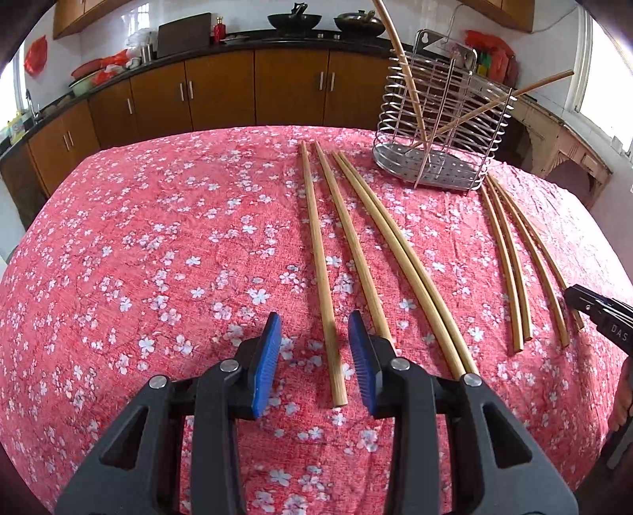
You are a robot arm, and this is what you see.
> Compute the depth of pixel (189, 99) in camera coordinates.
997 mm.
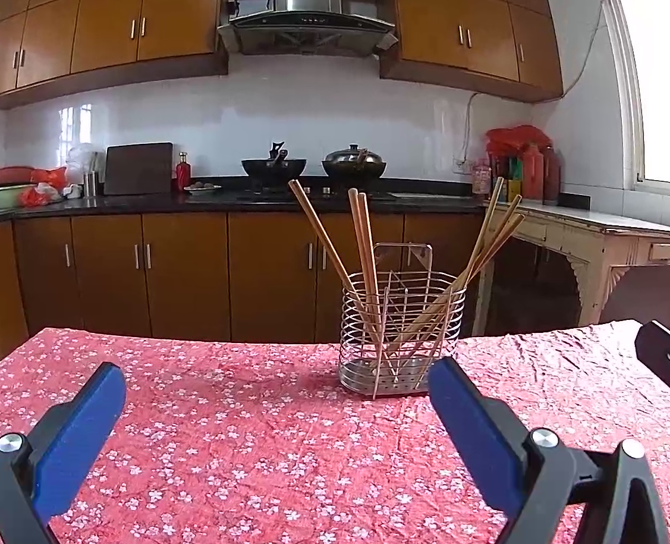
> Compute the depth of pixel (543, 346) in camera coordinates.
550 mm.
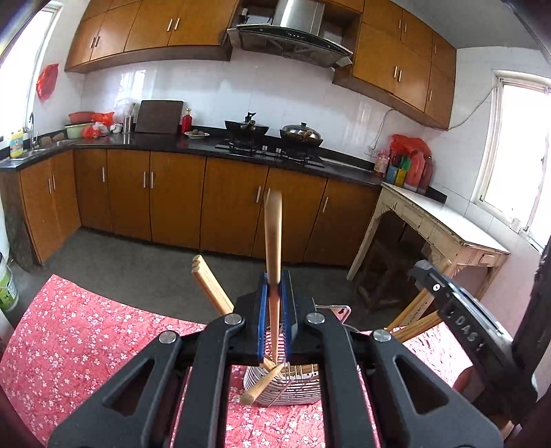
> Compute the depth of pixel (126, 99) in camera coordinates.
1313 mm.
